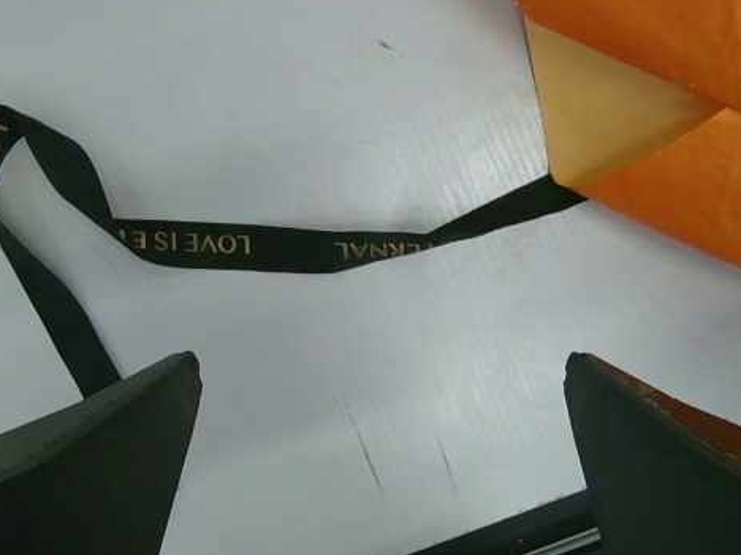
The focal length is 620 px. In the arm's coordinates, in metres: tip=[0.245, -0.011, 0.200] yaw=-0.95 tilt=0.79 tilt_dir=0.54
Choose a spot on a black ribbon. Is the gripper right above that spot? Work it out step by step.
Black ribbon: at (163, 242)
Spot straight below the gripper: (359, 295)
Offset right in the image ≈ -0.100 m
Offset up in the image ≈ 0.029 m
Image right, in the arm's axes = (cos(yaw), sin(yaw)) = (cos(-0.95), sin(-0.95)) = (0.582, -0.813)
Image up, in the arm's axes = (-sin(yaw), cos(yaw)) = (0.813, 0.582)
Move = offset right × image right + offset up × image up = -0.100 × (0.582, -0.813) + 0.029 × (0.813, 0.582) = (-0.035, 0.098) m
New position = tip + move = (0.245, -0.011) + (-0.035, 0.098) = (0.210, 0.087) m
Length of the move = √((-0.035)² + 0.098²) = 0.104 m
Lined up (within 0.02 m)? 0.104 ≥ 0.02, so no
